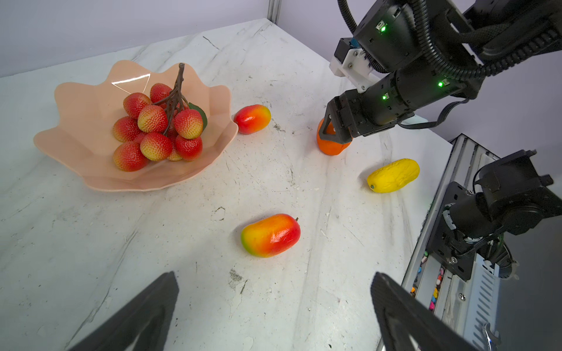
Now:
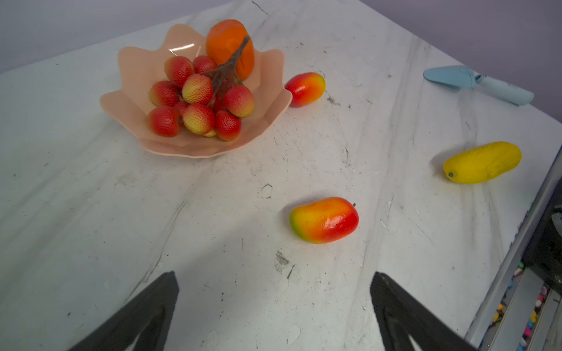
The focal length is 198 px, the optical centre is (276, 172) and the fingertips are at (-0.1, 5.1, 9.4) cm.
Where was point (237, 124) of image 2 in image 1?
[198, 145]
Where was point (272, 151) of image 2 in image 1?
[224, 176]
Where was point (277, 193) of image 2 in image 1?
[230, 215]
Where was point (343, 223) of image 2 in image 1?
[286, 236]
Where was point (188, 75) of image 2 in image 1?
[143, 107]
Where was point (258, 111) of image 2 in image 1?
[207, 140]
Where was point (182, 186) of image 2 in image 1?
[133, 216]
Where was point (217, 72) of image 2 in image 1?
[168, 101]
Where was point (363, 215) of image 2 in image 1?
[307, 227]
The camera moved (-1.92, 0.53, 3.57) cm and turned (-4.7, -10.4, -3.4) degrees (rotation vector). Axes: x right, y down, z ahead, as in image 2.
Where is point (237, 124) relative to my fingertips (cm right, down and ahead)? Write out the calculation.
In image 1: (198, 145)
Lens distortion: small, but non-square pixels can throw off triangulation
Depth ~ 27.3 cm
Right of the camera ~ -5.4 cm
Down from the camera ~ -6.2 cm
Offset = (right, down, depth) - fingertips = (-5.4, -6.2, 27.3) - (-0.1, 5.1, 9.4) = (-5.3, -11.3, 17.9) cm
Would the fingertips close on that exact spot? no
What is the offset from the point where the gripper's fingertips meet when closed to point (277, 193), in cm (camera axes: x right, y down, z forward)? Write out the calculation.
In image 1: (230, 215)
Lens distortion: small
Without the rotation = (230, 215) rotated by (4.7, 10.4, 3.4) degrees = (265, 196)
Disparity in x = 265 - 277 = -12 px
Pixels from centre = 265 - 276 = -11 px
Depth = (focal length * move right - pixels from centre * move ahead) / disparity = (198 * (-1.92) - (-11) * 3.57) / (-12) = (-380.16 - (-39.27)) / (-12) = -340.89 / (-12) = 28.4 cm
Right of the camera ~ 0.1 cm
Down from the camera ~ 2.8 cm
Offset = (right, down, depth) - fingertips = (0.1, 2.8, 28.4) - (-0.1, 5.1, 9.4) = (0.2, -2.3, 19.0) cm
Would the fingertips close on that exact spot? no
